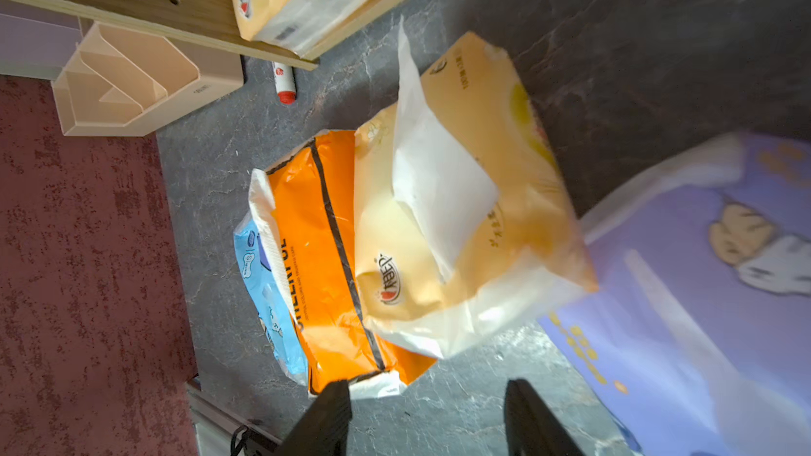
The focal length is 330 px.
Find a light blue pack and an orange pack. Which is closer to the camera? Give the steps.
Light blue pack: pixel (248, 248), depth: about 30.8 cm
Orange pack: pixel (303, 203), depth: about 19.4 cm
Depths: 19.4 < 30.8
Closer to the camera: orange pack
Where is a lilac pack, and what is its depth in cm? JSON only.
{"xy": [727, 343], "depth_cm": 10.3}
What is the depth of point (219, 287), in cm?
45.6
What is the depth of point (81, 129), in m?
0.44
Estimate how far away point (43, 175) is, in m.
0.46
